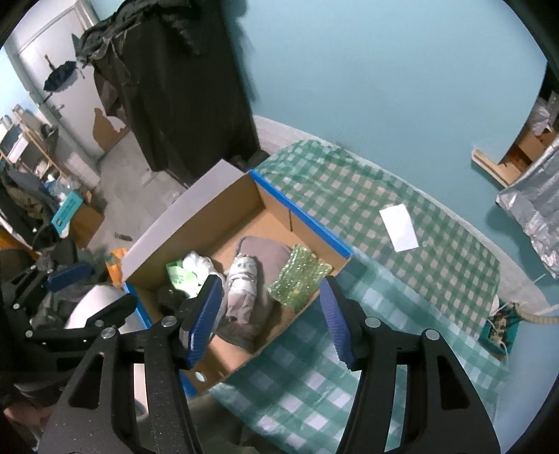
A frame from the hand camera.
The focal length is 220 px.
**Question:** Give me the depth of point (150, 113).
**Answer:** 644 millimetres

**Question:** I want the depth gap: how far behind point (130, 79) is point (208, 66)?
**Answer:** 195 millimetres

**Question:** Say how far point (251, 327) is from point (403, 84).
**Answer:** 743 millimetres

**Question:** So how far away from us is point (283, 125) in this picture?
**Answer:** 1001 millimetres

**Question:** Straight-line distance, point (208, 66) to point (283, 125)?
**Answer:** 476 millimetres

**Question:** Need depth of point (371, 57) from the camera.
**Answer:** 448 millimetres

